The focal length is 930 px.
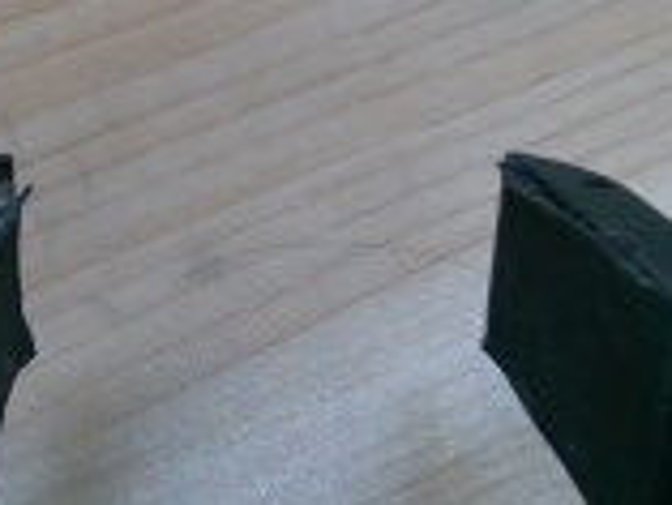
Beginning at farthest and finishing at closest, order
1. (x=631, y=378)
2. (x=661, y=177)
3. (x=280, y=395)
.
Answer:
(x=661, y=177), (x=280, y=395), (x=631, y=378)

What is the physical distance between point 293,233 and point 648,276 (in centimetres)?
7.0

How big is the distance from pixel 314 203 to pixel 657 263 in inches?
2.78

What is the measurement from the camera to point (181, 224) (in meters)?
0.142

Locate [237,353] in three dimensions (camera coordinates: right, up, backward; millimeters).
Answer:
(-15, -14, -134)

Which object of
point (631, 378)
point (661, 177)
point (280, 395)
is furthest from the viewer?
point (661, 177)

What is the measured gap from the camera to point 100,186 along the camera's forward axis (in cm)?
14.4

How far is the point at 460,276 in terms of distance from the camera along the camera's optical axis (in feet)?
0.469

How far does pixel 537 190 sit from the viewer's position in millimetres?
97

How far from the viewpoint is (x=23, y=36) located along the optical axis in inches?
6.14

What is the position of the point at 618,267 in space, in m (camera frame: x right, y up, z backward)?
(0.023, -0.001, -0.083)

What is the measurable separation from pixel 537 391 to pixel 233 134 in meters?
0.071

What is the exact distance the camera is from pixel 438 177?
150 mm

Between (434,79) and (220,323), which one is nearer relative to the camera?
(220,323)

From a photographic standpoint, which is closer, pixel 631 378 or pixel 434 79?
pixel 631 378

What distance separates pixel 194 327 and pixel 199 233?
15mm

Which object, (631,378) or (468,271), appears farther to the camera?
(468,271)

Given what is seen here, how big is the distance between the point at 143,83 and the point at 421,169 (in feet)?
0.158

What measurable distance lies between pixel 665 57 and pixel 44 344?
0.368ft

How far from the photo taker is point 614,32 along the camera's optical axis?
167 millimetres

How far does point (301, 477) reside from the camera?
12.7cm

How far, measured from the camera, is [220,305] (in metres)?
0.137

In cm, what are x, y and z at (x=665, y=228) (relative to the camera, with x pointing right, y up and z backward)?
(2.8, 0.2, -8.8)
